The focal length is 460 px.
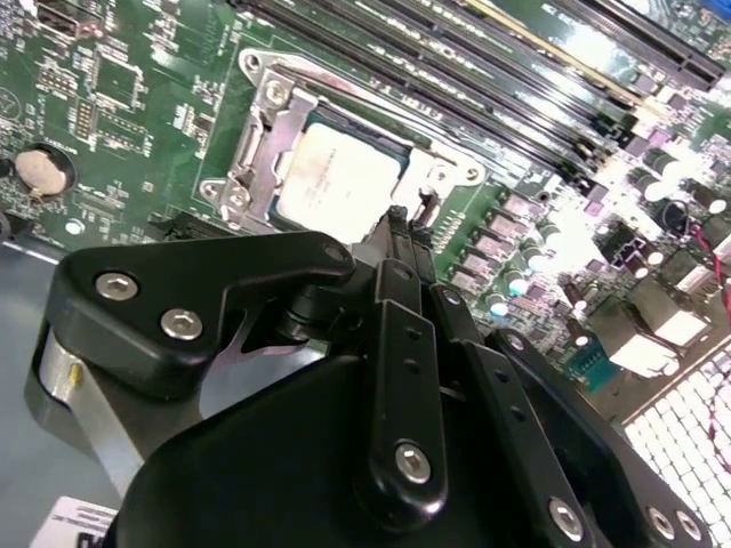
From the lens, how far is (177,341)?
2.67 inches

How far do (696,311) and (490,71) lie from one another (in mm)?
129

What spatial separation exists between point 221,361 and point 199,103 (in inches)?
4.79

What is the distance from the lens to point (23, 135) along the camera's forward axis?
184 mm

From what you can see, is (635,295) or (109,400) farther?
(635,295)

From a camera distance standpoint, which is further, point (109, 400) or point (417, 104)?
point (417, 104)

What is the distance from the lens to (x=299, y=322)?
0.353ft

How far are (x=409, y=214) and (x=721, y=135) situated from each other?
122 mm

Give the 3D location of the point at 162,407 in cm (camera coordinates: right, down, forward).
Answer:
(-3.1, 2.1, 6.9)

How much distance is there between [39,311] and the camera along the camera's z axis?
0.187m

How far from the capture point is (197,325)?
0.236 feet

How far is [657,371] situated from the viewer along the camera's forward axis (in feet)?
0.646

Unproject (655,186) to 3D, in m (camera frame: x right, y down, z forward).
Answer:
(0.113, -0.033, 0.174)

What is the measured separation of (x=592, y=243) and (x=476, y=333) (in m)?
0.114

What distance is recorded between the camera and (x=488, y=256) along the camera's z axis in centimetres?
19.8

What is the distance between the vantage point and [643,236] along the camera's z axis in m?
0.191

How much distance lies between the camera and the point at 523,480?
67mm

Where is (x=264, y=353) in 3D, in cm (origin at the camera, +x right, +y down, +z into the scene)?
(-2.3, 1.9, 10.6)

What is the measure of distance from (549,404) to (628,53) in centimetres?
12.9

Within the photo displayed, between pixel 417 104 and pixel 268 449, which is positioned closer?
pixel 268 449

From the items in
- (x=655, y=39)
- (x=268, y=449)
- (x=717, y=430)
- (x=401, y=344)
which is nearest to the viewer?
(x=268, y=449)

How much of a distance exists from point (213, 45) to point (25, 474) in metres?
0.156

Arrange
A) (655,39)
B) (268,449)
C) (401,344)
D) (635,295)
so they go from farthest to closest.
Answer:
(635,295) > (655,39) > (401,344) > (268,449)
